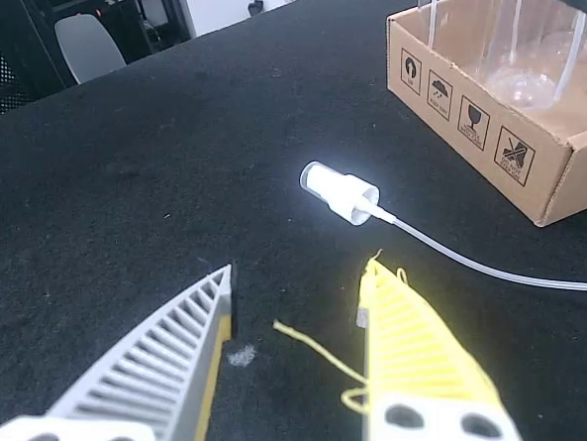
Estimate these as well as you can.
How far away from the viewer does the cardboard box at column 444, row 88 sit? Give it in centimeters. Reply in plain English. From the viewpoint of this photo, the cardboard box at column 444, row 88 is 30.4 cm away.
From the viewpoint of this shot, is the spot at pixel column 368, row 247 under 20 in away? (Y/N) Y
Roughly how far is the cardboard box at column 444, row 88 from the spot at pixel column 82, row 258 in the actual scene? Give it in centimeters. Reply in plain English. distance from the cardboard box at column 444, row 88 to the spot at pixel column 82, row 258 is roughly 26.7 cm
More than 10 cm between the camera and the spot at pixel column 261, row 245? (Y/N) Y
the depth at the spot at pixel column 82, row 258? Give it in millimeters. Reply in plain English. The range from the camera to the spot at pixel column 82, row 258 is 299 mm.
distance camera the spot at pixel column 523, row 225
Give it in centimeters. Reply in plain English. Measured from the camera, the spot at pixel column 523, row 225 is 26.0 cm away.
